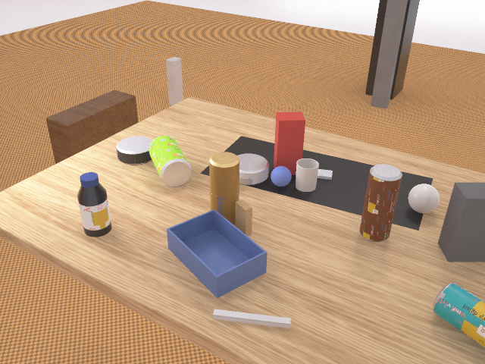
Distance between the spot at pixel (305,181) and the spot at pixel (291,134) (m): 0.102 metres
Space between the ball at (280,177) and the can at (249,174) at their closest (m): 0.012 metres
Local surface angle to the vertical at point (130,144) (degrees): 90 deg
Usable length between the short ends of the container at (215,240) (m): 0.142 metres
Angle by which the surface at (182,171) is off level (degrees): 90 deg
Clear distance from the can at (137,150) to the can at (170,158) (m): 0.006 metres
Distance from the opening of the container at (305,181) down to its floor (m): 0.051 metres
